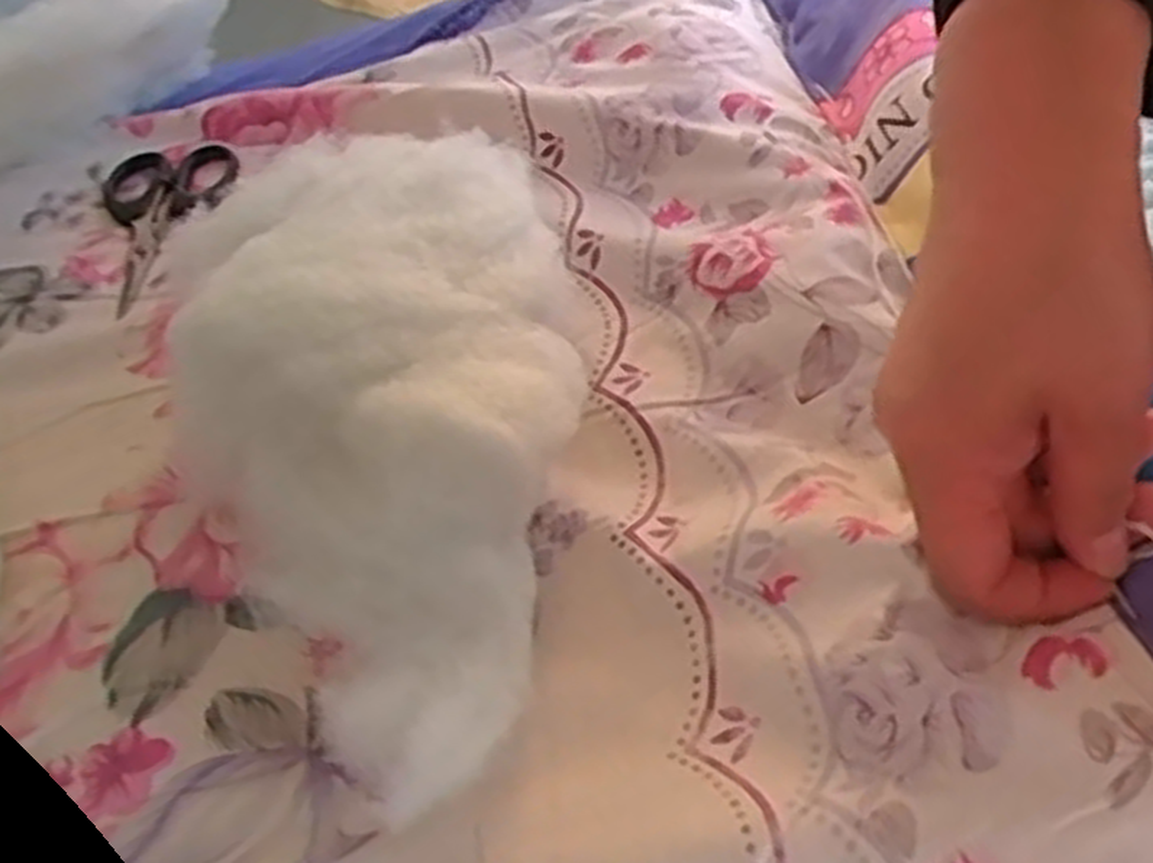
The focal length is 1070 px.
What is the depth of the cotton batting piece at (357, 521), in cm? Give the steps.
Edge pixels: (339, 137), (398, 827)
True size ≈ 23.4 cm
Size in pixels = √((398 − 339)² + (827 − 137)²) = 693 px
Depth = focal length × true size / size in pixels = 1070 × 23.4 / 693 = 36.1 cm
